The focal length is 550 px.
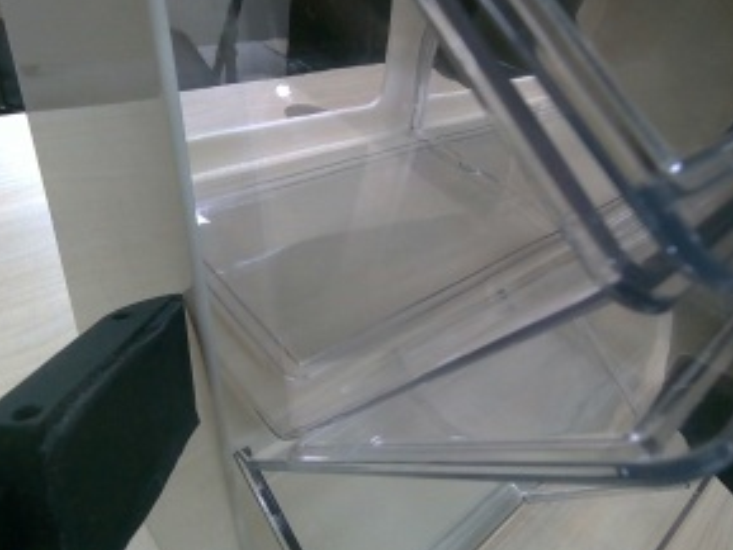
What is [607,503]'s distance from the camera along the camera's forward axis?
0.844 feet

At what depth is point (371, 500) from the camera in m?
0.236

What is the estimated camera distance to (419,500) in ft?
0.787

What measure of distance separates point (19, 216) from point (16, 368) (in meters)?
0.122

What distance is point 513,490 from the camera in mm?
252

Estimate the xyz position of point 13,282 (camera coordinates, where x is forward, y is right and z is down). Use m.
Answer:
(0.294, -0.187, 0.004)

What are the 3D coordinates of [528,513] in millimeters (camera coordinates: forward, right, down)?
(244, 73, 108)

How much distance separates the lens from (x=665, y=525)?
10.01 inches

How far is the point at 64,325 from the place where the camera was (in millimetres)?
278

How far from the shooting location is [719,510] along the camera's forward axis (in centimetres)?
26.4

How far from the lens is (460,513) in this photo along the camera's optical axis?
238 millimetres

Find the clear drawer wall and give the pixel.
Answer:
(549, 399)
